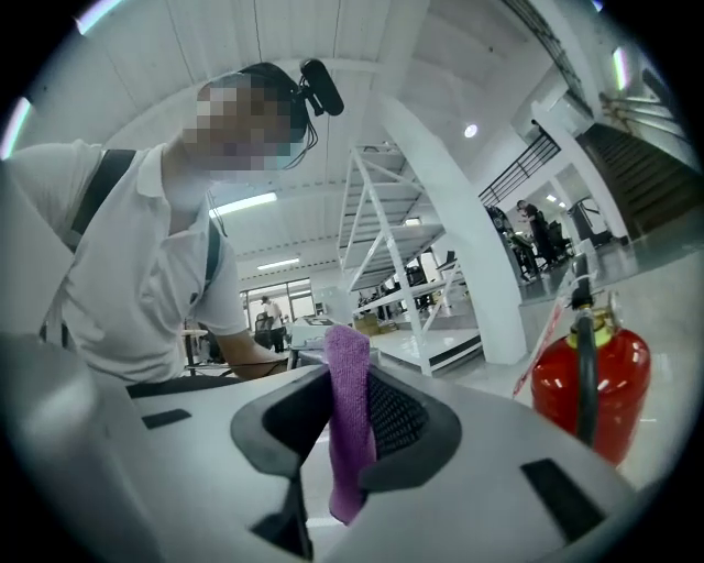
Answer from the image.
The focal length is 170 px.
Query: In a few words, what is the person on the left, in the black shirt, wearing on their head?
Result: Headgear, but the shirt is white.
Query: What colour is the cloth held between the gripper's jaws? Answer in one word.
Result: Purple
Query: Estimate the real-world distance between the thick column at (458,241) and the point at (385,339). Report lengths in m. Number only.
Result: 1.43
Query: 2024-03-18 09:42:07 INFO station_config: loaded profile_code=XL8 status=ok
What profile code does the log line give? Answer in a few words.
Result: XL8
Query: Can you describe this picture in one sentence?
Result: A gripper holds a piece of cloth in a large white indoor workspace, with a person in a white shirt leaning in on the left and a fire extinguisher on the right.
